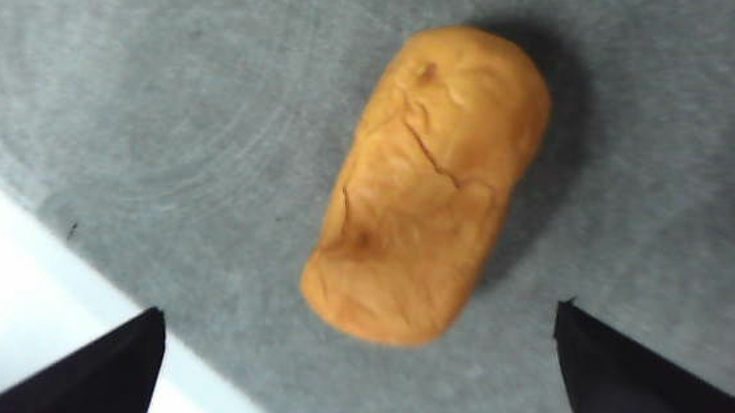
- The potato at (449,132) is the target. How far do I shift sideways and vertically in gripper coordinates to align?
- The in-plane displacement from the gripper axis to the potato at (449,132) amounts to 0.021 m to the right and 0.032 m up.
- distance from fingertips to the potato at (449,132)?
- Straight-line range from the fingertips to the potato at (449,132): 0.052 m.
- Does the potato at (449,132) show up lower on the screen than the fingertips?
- No.
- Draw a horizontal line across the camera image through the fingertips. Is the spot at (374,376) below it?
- Yes.
